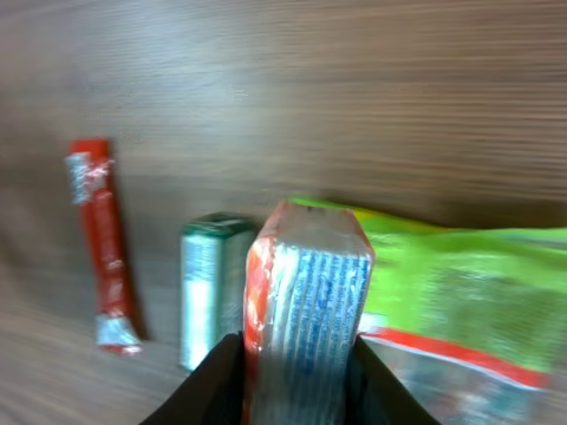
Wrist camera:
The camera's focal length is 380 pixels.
Estimate the distance between the camera and point 564,191. I need it in inches. Tell me briefly.
I'd estimate 6.7 inches.
Is point 291,314 farther from the camera than point 139,154? Yes or no?
No
how far between point 291,314 and point 564,191
I need it in inches. Tell me briefly.
roughly 6.2 inches
the depth at point 475,344 (inches)? Tell me briefly.
The depth is 6.7 inches.
For this image, is the camera closer to point 337,279 or not, when compared with point 447,73? Yes or no?
Yes
